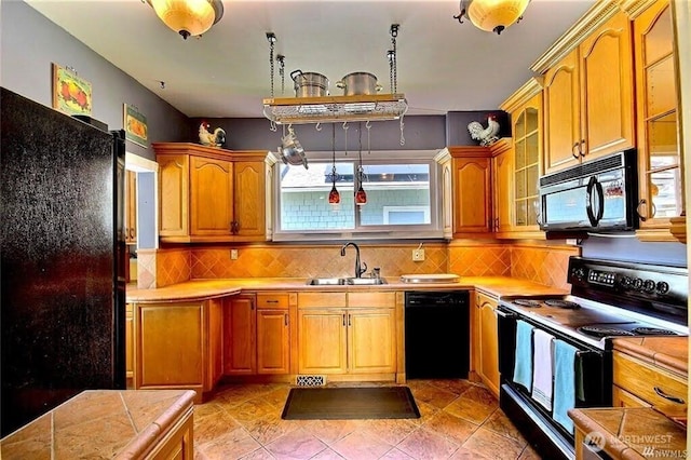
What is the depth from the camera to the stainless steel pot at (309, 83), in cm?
247.7
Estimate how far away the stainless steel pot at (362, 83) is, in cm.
243.6
